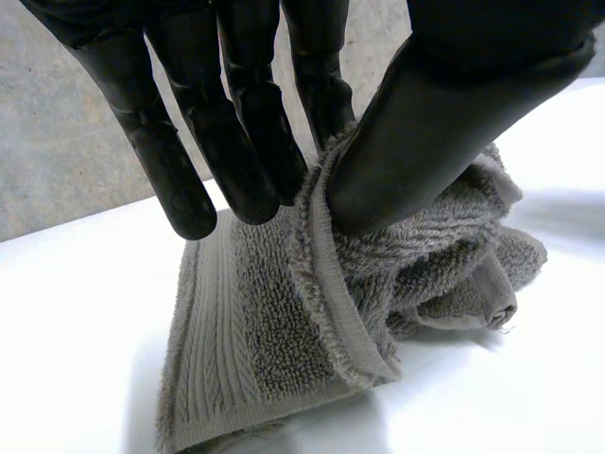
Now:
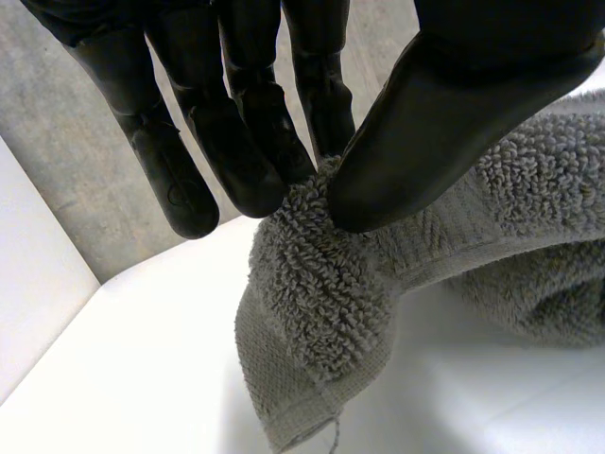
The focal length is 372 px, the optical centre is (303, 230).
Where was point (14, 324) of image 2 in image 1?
out of view
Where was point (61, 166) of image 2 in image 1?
out of view
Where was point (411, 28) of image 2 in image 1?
hidden
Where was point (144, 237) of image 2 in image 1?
[19, 212]
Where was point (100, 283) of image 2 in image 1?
out of view
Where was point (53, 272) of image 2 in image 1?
out of view
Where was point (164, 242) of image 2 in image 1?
[45, 220]
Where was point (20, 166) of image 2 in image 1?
out of view
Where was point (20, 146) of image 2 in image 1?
out of view
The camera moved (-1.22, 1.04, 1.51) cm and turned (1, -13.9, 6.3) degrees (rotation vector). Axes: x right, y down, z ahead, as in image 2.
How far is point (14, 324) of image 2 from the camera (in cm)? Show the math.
Same point in image 1: out of view, so can't triangulate
Depth by eye: about 42.5 cm
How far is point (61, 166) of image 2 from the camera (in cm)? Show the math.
Same point in image 1: out of view, so can't triangulate
Depth by eye: about 58.1 cm
